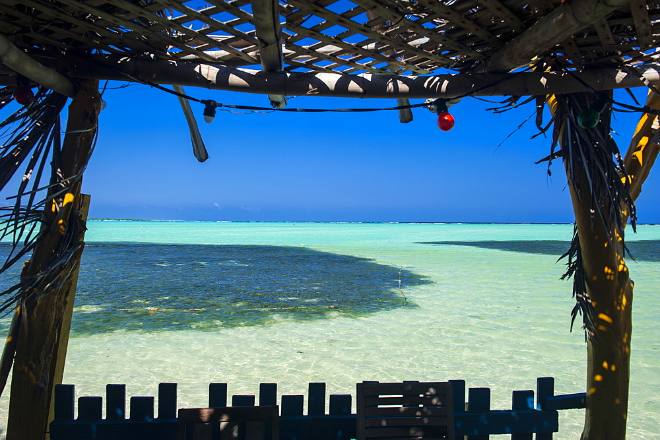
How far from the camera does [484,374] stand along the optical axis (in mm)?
5230

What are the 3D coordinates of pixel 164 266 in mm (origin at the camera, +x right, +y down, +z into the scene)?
(-5141, 1437, 14922)

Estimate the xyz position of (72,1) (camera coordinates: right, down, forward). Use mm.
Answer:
(-1088, -925, 2031)

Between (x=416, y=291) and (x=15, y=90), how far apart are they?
8.92 meters

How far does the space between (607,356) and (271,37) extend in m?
2.48

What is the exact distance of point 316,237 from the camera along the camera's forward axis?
1566 inches

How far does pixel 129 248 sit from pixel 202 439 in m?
23.0

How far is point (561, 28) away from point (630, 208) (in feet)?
4.51

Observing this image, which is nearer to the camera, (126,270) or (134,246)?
(126,270)

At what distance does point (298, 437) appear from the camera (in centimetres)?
246

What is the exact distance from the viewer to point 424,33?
235 centimetres

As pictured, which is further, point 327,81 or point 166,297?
point 166,297

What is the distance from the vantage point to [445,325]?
24.2 ft

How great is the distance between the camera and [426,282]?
11.9 meters

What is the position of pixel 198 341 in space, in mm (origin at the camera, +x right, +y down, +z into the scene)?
(-1709, 1584, 6258)

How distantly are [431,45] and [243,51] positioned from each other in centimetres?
102

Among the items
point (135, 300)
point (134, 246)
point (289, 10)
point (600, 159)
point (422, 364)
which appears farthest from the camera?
point (134, 246)

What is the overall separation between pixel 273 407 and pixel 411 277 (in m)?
10.8

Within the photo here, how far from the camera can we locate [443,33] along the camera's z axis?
7.96 feet

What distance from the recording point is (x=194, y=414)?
2.19 meters

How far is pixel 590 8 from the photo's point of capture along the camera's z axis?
1855 mm

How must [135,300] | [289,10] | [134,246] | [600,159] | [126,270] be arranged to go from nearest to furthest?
[289,10] → [600,159] → [135,300] → [126,270] → [134,246]

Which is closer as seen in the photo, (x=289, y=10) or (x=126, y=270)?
(x=289, y=10)
